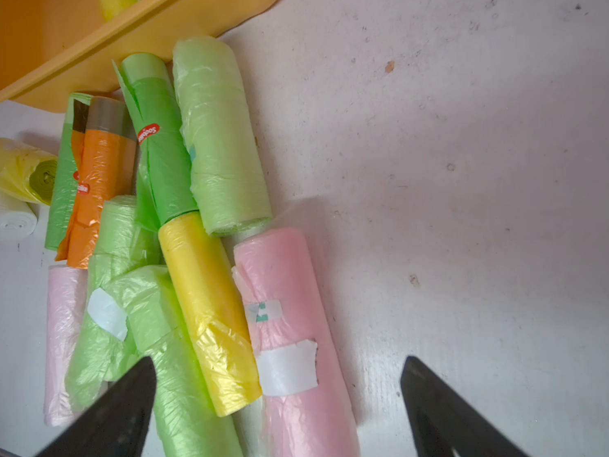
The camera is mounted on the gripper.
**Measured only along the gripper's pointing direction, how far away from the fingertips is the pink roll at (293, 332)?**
Approximately 5.6 centimetres

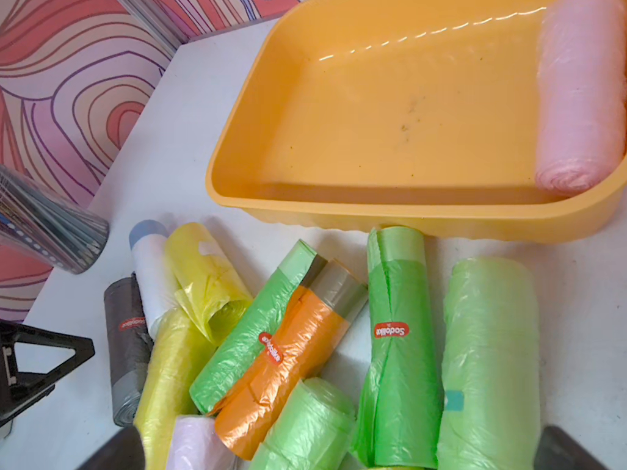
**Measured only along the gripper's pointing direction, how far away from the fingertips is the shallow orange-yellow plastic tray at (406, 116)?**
Approximately 33.9 centimetres

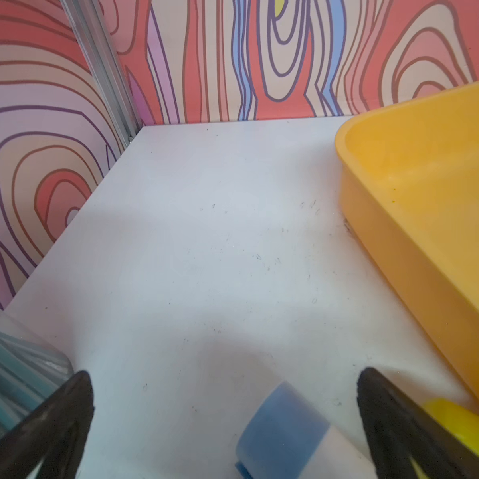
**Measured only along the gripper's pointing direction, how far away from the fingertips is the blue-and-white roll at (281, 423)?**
Approximately 1.4 centimetres

